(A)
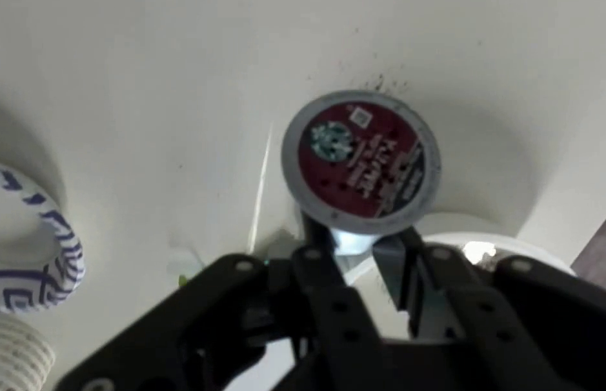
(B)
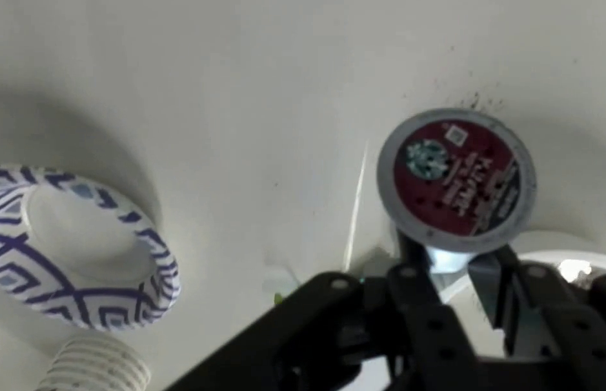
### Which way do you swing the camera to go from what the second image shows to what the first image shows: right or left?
right

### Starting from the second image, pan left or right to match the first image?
right

